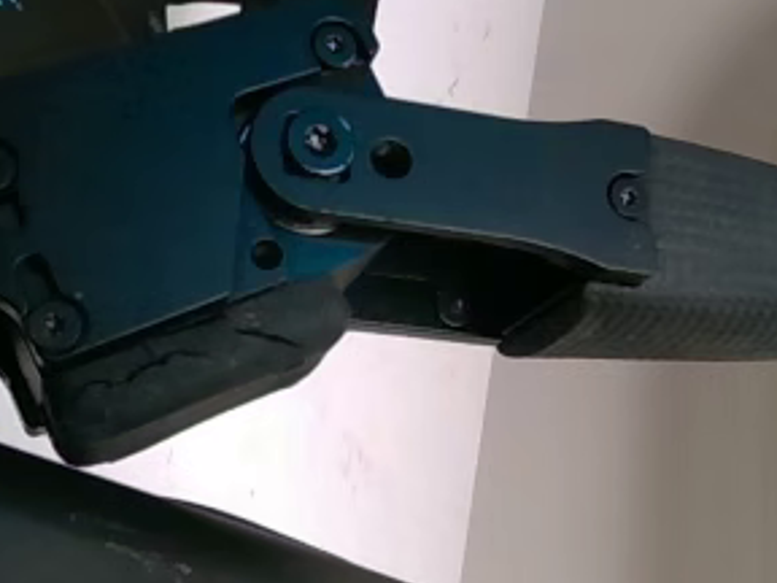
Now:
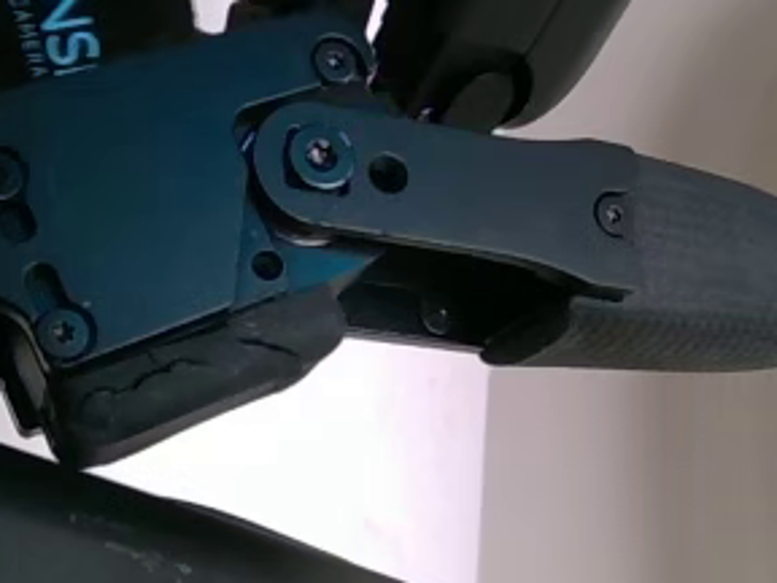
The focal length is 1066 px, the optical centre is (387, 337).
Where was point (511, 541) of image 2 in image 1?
[514, 506]
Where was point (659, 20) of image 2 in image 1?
[695, 18]
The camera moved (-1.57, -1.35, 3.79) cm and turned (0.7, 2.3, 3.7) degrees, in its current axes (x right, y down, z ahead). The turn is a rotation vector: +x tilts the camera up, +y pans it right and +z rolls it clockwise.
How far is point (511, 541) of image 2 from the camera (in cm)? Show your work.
Match in image 1: (514, 506)
Lens distortion: small
Without the rotation = (514, 506) rotated by (-0.7, -2.3, -3.7) degrees = (482, 511)
Shift in y = 511 - 541 = -30 px
Pixels from centre = 511 - 337 = 174 px
Depth = (focal length * move down - pixels from centre * move ahead) / shift = (1066 * (-1.35) - 174 * 3.79) / (-30) = (-1439.1 - 659.46) / (-30) = -2098.56 / (-30) = 70.0 cm
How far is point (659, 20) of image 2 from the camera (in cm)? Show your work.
Match in image 1: (695, 18)
Lens distortion: small
Without the rotation = (695, 18) rotated by (-0.7, -2.3, -3.7) degrees = (628, 18)
Shift in x = 628 - 659 = -31 px
Pixels from centre = 628 - 387 = 241 px
Depth = (focal length * move right - pixels from centre * move ahead) / shift = (1066 * (-1.57) - 241 * 3.79) / (-31) = (-1673.62 - 913.39) / (-31) = -2587.01 / (-31) = 83.5 cm
